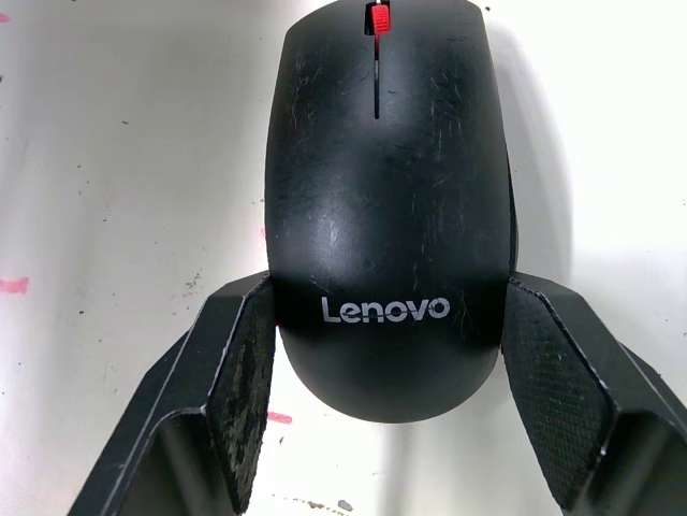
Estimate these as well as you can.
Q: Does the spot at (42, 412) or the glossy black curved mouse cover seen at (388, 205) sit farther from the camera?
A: the spot at (42, 412)
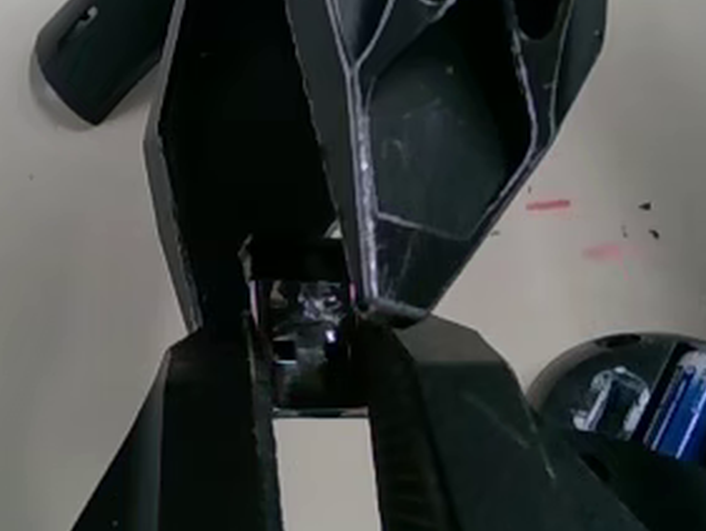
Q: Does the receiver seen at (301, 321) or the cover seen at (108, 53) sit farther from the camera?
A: the cover
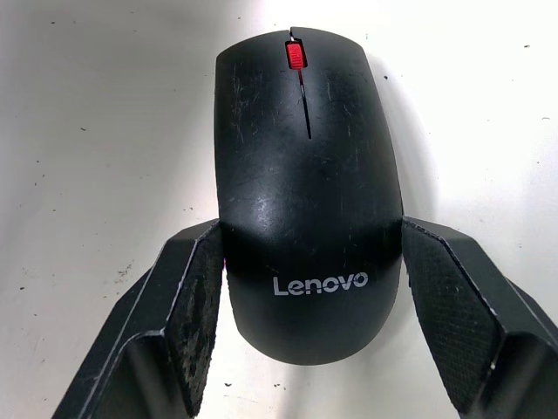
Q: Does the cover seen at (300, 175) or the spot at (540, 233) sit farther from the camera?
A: the spot at (540, 233)
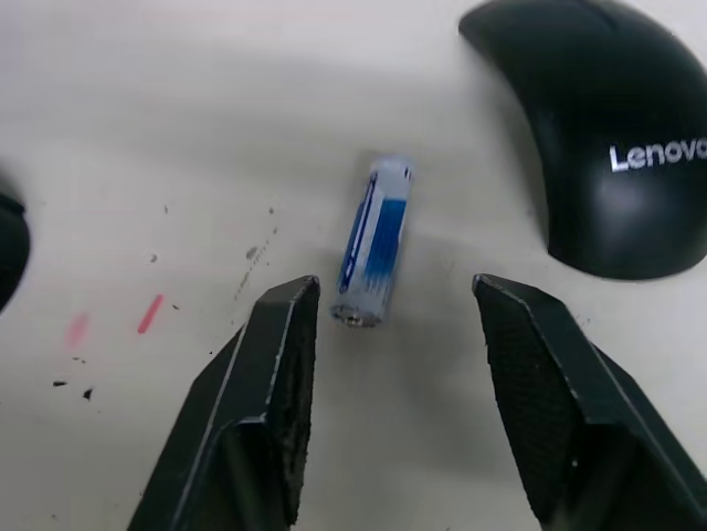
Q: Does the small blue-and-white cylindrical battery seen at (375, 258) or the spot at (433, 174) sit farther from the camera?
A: the spot at (433, 174)
